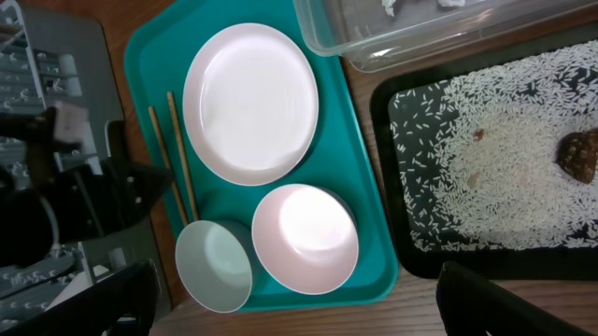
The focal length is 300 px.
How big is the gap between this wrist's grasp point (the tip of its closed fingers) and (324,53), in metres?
0.174

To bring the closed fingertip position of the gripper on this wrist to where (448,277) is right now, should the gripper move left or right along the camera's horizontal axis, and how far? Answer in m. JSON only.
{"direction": "right", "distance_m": 0.045}

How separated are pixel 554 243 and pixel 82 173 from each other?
0.413 metres

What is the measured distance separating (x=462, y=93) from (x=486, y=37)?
0.049 meters

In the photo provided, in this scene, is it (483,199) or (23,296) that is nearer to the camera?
(483,199)

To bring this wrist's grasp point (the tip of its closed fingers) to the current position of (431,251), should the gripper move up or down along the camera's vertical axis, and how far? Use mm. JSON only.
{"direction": "down", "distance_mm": 52}

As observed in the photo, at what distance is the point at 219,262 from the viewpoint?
42.6 centimetres

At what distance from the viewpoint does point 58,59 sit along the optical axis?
1.343 ft

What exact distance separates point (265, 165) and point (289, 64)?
121mm

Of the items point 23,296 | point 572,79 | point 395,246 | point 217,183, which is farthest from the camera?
point 23,296

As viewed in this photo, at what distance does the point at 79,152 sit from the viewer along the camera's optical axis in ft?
1.360

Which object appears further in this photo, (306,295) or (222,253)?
(222,253)

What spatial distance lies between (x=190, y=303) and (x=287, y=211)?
255 millimetres

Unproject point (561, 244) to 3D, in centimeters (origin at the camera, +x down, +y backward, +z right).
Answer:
(6.7, -26.0, 23.0)

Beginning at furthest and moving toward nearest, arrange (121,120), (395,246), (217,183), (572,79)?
(121,120), (217,183), (395,246), (572,79)

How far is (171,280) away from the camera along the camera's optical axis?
48.4 cm

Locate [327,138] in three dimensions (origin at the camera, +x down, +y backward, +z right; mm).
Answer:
(-31, -337, 35)

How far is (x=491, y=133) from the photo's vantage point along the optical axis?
270 millimetres

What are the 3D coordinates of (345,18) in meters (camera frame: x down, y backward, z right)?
(-0.152, -0.309, 0.050)

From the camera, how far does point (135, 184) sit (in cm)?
30.0

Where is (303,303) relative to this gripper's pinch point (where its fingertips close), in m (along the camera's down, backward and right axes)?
(0.133, -0.275, 0.009)

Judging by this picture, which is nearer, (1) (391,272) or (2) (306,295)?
(1) (391,272)

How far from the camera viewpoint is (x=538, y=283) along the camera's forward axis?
27.4cm

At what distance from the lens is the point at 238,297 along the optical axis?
39.4cm

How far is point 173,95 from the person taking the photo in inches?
16.58

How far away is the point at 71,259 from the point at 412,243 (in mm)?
595

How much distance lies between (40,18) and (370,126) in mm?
453
